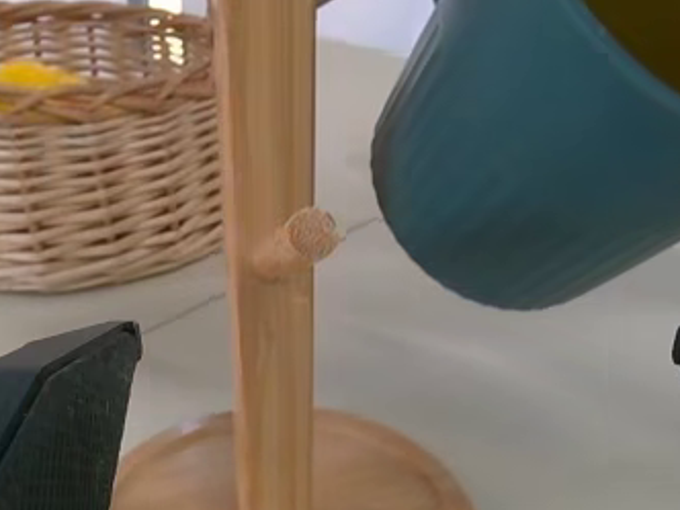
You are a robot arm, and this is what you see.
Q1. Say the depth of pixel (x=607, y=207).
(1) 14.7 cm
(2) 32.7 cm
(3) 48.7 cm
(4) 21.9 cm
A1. 1

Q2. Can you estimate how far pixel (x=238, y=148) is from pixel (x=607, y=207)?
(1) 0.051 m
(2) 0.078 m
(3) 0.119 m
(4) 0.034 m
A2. 2

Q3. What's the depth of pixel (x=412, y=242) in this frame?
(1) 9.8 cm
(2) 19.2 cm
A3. 2

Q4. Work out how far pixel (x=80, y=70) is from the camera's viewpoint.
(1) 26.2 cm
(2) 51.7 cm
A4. 2

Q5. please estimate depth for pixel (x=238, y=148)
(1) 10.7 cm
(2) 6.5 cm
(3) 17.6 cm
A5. 3

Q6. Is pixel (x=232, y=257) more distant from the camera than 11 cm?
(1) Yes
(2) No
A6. 1

